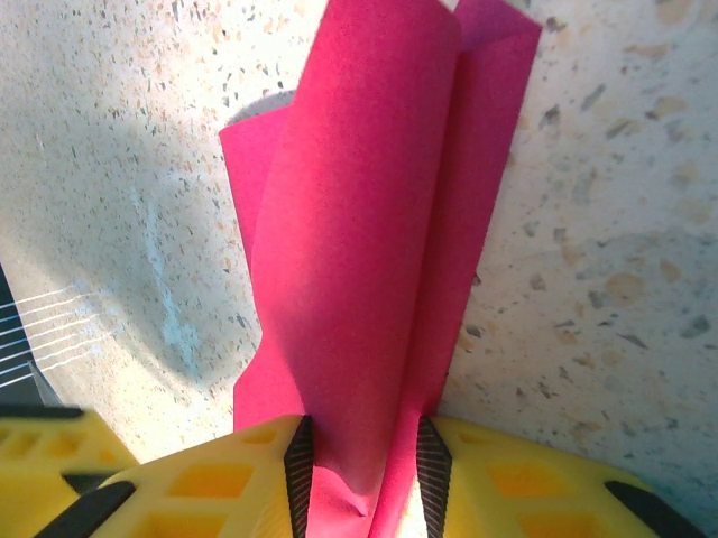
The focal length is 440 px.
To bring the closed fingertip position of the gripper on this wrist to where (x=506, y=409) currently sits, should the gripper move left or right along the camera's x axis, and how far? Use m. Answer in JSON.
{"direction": "right", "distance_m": 0.024}

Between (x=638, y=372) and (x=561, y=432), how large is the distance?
0.057ft

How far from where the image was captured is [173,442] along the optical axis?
23.1 centimetres

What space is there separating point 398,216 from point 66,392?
517 millimetres

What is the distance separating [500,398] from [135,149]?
145 millimetres

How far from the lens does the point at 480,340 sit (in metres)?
0.08

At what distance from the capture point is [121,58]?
0.14 m

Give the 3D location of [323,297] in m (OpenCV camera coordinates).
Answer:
(-0.006, 0.004, 0.075)

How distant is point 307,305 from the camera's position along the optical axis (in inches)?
3.05

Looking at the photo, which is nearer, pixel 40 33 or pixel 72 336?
pixel 40 33

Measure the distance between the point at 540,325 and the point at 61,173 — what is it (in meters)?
0.25

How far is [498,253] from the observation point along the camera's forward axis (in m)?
0.07

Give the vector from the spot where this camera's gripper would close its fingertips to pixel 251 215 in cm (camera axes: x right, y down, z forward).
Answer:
(-2.8, -4.9, 1.6)

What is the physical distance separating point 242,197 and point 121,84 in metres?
0.08

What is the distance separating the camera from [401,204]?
0.07 m

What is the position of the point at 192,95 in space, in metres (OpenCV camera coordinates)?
(-0.046, -0.048, 0.118)

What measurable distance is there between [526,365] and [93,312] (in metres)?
0.27

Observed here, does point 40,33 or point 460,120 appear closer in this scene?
point 460,120

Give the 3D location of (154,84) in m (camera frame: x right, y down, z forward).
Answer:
(-0.062, -0.057, 0.131)

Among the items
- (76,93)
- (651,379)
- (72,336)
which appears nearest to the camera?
(651,379)

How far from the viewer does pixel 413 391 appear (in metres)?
0.09

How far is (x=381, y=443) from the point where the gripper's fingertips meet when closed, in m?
0.004

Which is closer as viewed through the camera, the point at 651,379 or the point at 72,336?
the point at 651,379

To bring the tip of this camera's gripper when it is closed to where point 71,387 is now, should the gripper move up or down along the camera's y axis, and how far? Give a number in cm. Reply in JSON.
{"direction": "down", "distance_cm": 7.6}

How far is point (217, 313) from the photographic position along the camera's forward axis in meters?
0.15

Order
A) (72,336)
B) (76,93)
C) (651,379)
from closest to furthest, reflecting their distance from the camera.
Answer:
(651,379) → (76,93) → (72,336)

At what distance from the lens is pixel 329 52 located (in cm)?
6.2
